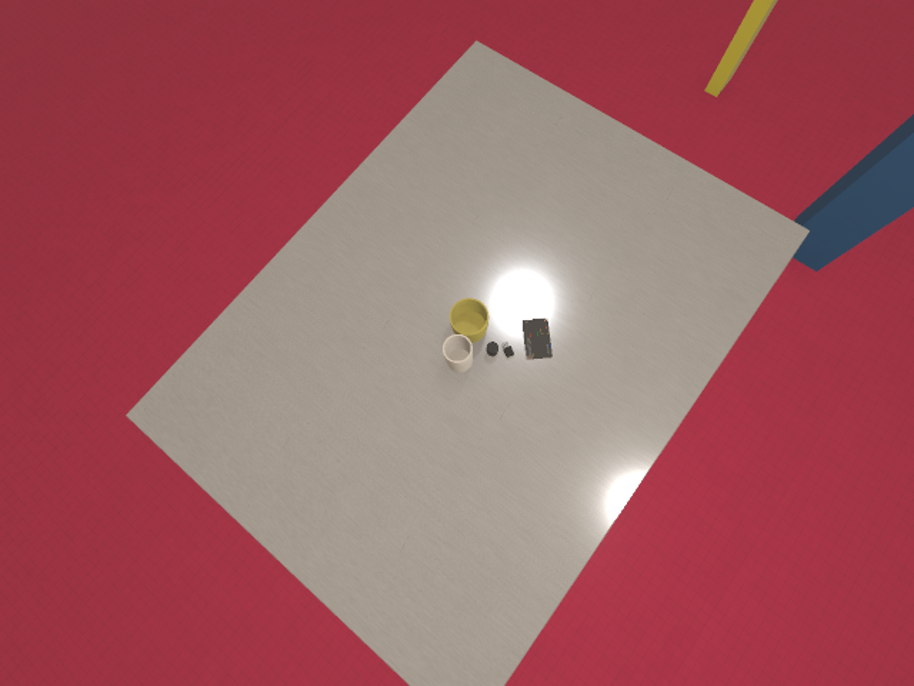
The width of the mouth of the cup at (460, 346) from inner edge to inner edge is 5.0 centimeters.
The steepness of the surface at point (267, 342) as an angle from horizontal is 0°.
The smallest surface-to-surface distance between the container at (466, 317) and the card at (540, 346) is 7.3 centimeters.
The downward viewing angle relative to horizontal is 73°.
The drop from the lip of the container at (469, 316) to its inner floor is 6.0 centimeters.
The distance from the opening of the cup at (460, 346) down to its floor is 8.7 centimeters.
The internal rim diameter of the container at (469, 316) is 7.1 centimeters.
